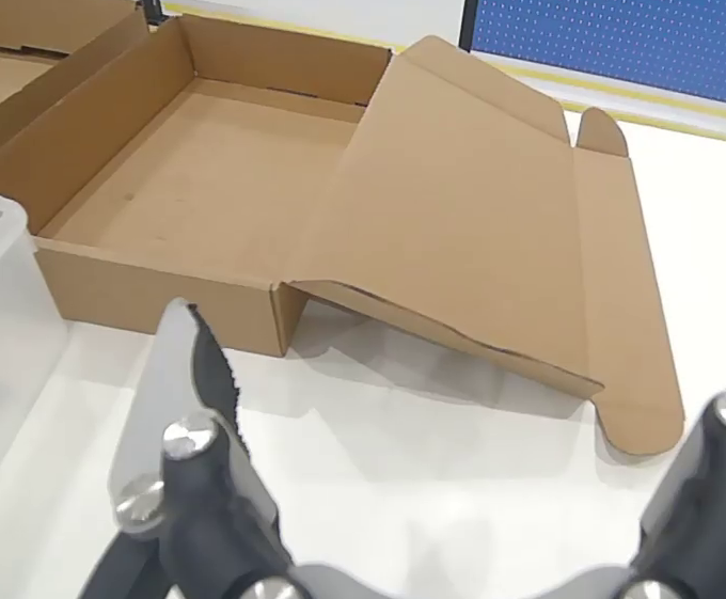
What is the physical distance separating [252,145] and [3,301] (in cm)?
26.5

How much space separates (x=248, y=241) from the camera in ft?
1.325

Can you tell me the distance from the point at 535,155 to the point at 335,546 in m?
0.366

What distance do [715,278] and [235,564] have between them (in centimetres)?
44.5

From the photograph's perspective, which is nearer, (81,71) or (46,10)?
(81,71)

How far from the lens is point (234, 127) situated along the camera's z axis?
0.501 metres

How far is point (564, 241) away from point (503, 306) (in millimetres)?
111

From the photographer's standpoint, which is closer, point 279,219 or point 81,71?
point 279,219

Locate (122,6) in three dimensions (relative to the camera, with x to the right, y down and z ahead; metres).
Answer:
(-0.234, -0.284, 0.525)

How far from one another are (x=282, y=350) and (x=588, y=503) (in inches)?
7.97

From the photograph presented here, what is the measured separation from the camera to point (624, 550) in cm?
25.6

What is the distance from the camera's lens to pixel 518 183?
41.8 centimetres

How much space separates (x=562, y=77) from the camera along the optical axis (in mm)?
2274

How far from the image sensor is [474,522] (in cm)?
27.1

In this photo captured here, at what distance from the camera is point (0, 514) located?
0.282m

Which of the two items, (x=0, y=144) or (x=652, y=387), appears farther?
(x=0, y=144)

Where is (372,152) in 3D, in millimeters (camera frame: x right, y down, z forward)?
(7, -108, 378)

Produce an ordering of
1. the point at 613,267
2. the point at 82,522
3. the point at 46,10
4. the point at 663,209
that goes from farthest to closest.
the point at 46,10, the point at 663,209, the point at 613,267, the point at 82,522

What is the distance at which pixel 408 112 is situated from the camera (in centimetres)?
42.6

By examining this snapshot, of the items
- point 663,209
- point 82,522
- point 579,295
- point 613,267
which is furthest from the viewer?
point 663,209

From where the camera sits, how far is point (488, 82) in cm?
49.7

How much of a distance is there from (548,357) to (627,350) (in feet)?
0.242

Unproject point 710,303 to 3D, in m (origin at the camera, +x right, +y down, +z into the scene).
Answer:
(0.278, 0.005, 0.366)
